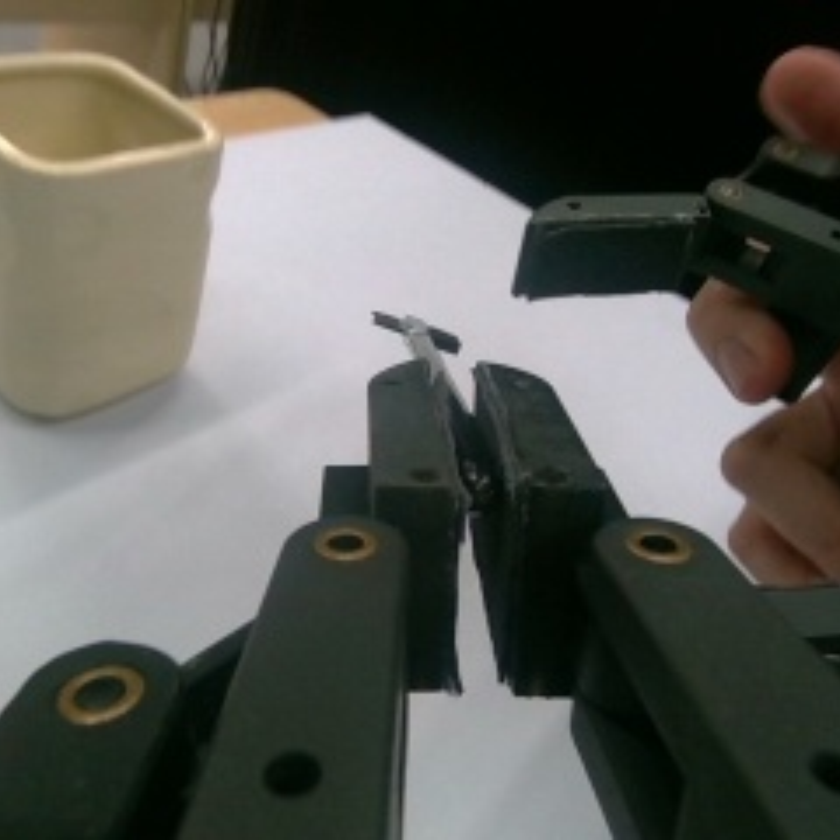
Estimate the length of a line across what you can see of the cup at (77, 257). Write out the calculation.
Actual size ≈ 13.2 cm
Edge pixels: (64, 55), (87, 407)
Size in the image = √((87 - 64)² + (407 - 55)²) = 353 px
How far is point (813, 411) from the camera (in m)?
0.194
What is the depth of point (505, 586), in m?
0.087
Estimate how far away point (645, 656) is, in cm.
6.4
